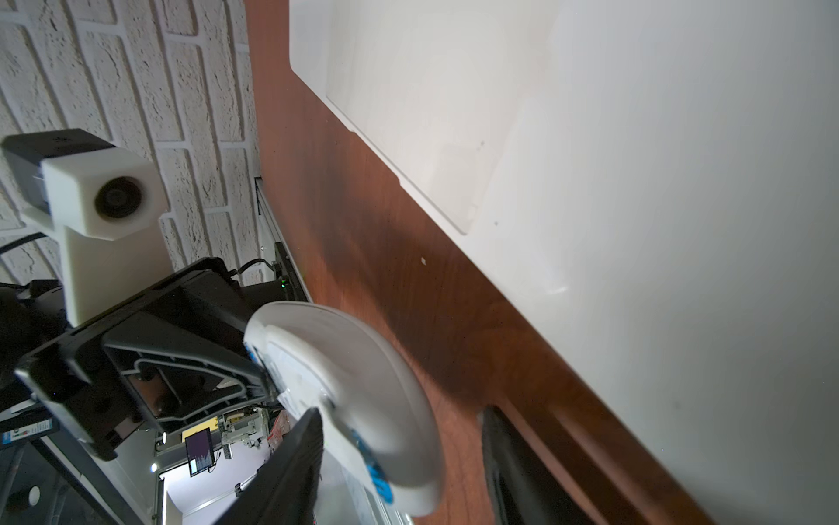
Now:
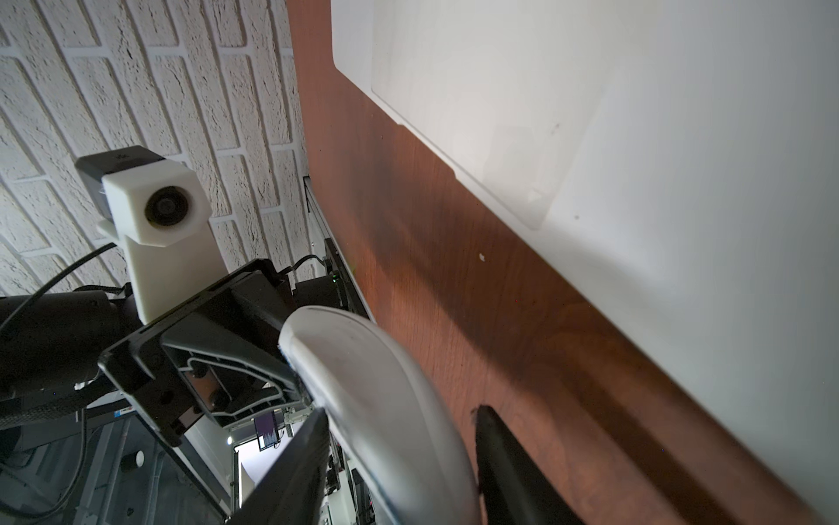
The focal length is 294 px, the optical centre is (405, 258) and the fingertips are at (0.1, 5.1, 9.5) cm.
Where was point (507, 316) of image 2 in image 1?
[444, 316]
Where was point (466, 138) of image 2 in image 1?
[409, 149]
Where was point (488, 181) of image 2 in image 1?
[428, 190]
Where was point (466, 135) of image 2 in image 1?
[409, 147]
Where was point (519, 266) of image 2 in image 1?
[455, 268]
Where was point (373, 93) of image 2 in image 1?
[328, 99]
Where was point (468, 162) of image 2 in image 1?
[411, 171]
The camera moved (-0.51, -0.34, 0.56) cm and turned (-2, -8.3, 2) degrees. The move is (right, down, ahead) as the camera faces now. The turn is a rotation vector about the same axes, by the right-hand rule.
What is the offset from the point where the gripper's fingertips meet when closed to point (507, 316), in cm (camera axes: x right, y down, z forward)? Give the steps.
In image 1: (444, 316)
Lens distortion: small
Without the rotation = (444, 316) rotated by (2, 8.3, -2) degrees = (490, 305)
Shift in x = 490 - 507 = -17 px
Pixels from centre = 490 - 405 = 85 px
Depth = (focal length * move right - pixels from centre * move ahead) / shift = (294 * (-0.51) - 85 * 0.56) / (-17) = (-149.94 - 47.6) / (-17) = -197.54 / (-17) = 11.6 cm
Right of the camera: about 4.0 cm
Down from the camera: about 2.1 cm
Offset = (right, down, depth) - fingertips = (4.0, 2.1, 11.6) - (0.1, 5.1, 9.5) = (3.9, -3.0, 2.1) cm
If I closed now, would that point be between the fingertips? no
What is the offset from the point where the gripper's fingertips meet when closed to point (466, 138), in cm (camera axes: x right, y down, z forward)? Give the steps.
In image 1: (409, 149)
Lens distortion: small
Without the rotation = (409, 149) rotated by (2, 8.3, -2) degrees = (448, 135)
Shift in x = 448 - 466 = -18 px
Pixels from centre = 448 - 405 = 43 px
Depth = (focal length * move right - pixels from centre * move ahead) / shift = (294 * (-0.51) - 43 * 0.56) / (-18) = (-149.94 - 24.08) / (-18) = -174.02 / (-18) = 9.7 cm
Right of the camera: about 2.0 cm
Down from the camera: about -3.7 cm
Offset = (right, down, depth) - fingertips = (2.0, -3.7, 9.7) - (0.1, 5.1, 9.5) = (1.9, -8.8, 0.2) cm
If I closed now, would that point be between the fingertips? no
